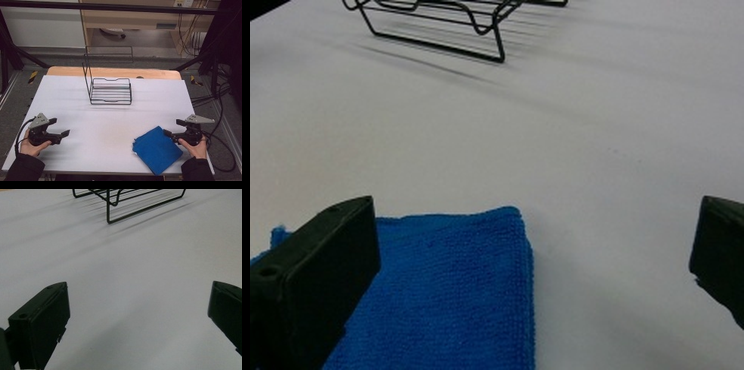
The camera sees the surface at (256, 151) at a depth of 28.8 cm.
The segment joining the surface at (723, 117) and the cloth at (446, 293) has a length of 18.7 cm.
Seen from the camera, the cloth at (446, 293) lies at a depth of 15.5 cm.
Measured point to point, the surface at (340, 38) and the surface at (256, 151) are 19.6 cm apart.
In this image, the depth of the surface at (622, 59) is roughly 25.6 cm.
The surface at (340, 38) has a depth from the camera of 41.1 cm.
